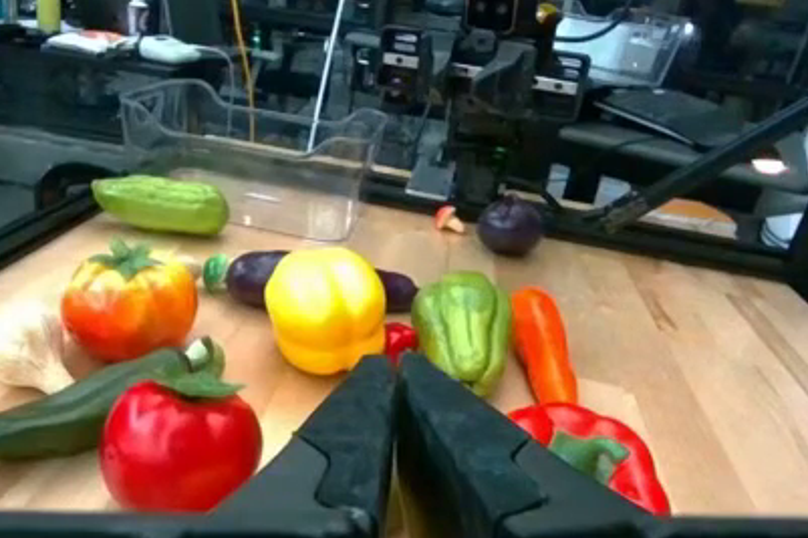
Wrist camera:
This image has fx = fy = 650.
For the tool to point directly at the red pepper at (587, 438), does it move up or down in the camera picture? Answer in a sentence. To face the red pepper at (587, 438) head-on, the arm should shift in its camera frame down.
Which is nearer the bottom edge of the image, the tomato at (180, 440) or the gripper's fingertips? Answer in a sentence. The tomato at (180, 440) is closer to the bottom edge than the gripper's fingertips.
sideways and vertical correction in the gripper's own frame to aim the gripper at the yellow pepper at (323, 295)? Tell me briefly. Shift 1.9 centimetres left and 10.1 centimetres down.
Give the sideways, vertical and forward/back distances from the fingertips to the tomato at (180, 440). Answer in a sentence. The hand-frame displacement from the fingertips to the tomato at (180, 440) is 7.8 centimetres left, 11.1 centimetres down and 14.0 centimetres forward.
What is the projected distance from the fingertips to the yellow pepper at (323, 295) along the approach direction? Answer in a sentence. Only counting the approach direction, the yellow pepper at (323, 295) is forward of the fingertip plane by 27.9 centimetres.
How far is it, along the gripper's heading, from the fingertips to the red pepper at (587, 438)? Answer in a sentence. The approach-axis offset between the TCP and the red pepper at (587, 438) is 14.0 centimetres.
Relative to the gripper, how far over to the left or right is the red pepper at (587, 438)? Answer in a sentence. To be in line with the red pepper at (587, 438), the fingertips should slide 9.7 centimetres right.
